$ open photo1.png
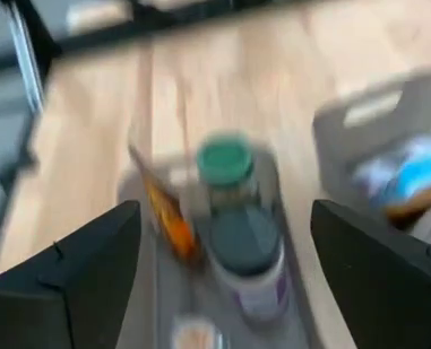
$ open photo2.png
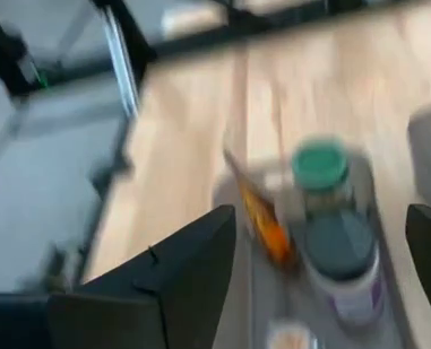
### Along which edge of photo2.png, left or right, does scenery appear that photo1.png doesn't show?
left

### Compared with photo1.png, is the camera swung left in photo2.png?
yes

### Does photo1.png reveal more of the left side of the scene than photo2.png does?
no

